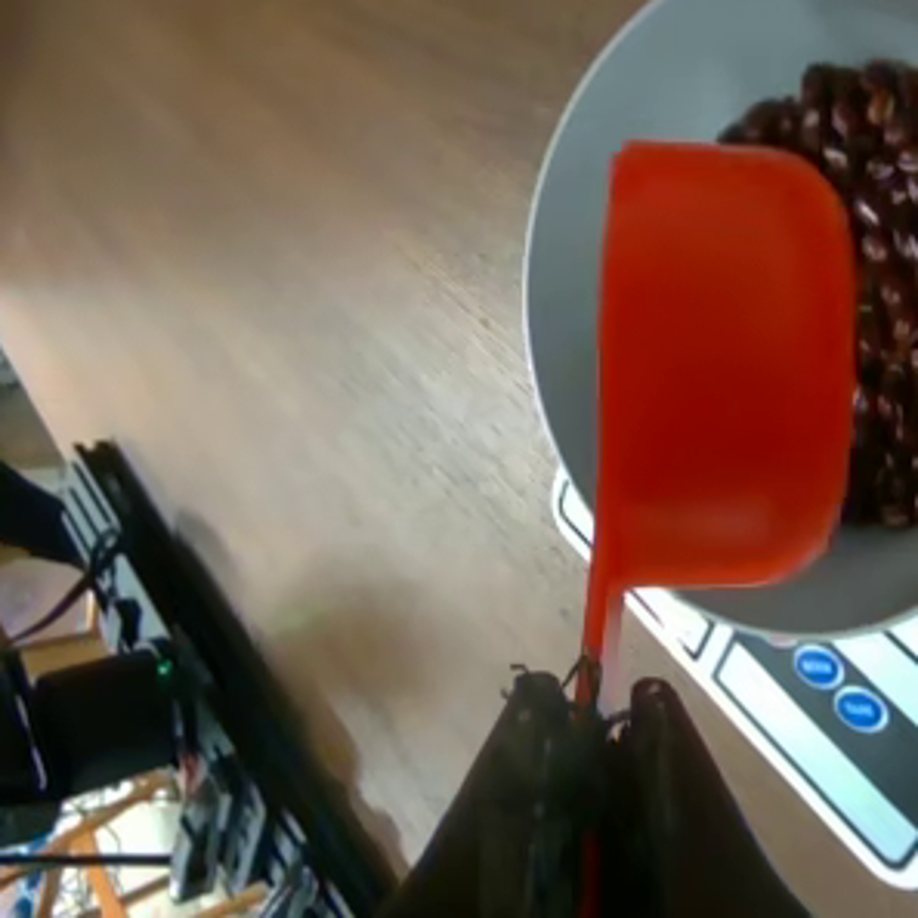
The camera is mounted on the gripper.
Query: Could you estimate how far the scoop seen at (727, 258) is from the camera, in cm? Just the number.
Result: 10.2
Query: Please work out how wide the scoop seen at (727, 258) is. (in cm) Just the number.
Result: 2.6
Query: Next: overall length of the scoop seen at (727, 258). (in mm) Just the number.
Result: 47
